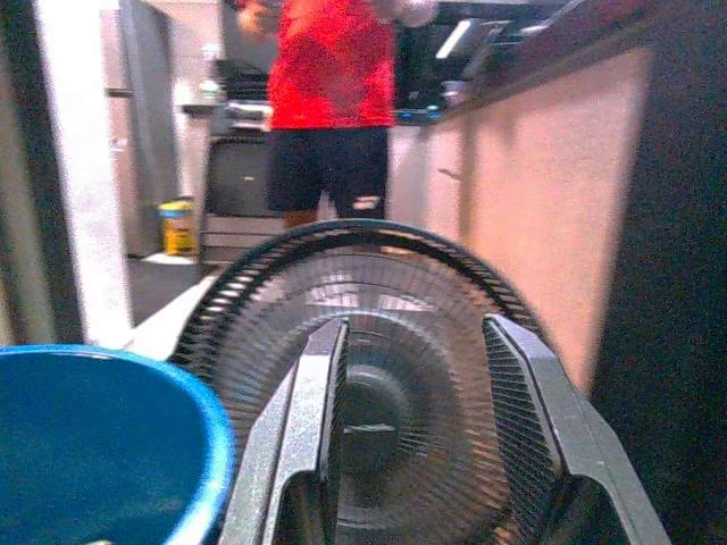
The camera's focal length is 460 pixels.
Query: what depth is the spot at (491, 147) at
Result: Approximately 100 centimeters.
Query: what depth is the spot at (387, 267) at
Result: Approximately 39 centimeters.
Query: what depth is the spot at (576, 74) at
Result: Approximately 58 centimeters.
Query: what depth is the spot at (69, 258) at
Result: Approximately 111 centimeters.
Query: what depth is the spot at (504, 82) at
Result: Approximately 93 centimeters.
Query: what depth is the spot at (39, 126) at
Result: Approximately 100 centimeters.
